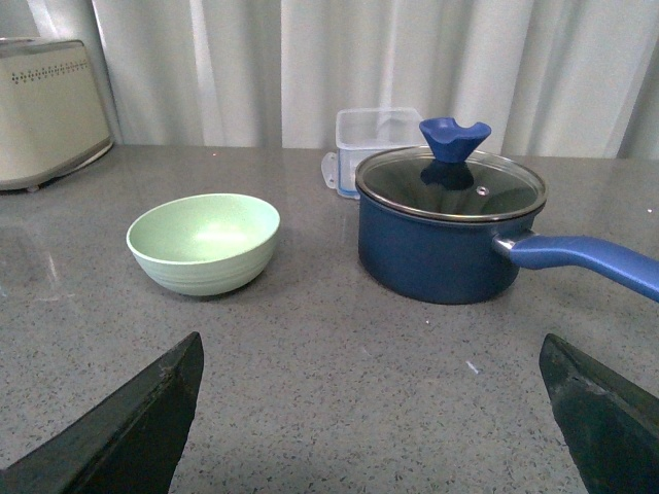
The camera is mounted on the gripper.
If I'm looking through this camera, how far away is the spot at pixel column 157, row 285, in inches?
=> approximately 15.1 inches
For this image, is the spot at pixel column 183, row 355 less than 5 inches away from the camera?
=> yes
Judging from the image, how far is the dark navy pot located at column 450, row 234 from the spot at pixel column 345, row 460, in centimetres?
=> approximately 17.5 centimetres
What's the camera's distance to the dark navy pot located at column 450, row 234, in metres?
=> approximately 0.312 metres
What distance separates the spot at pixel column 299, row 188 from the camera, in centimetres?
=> approximately 58.9 centimetres
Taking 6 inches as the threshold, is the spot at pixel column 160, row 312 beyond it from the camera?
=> yes
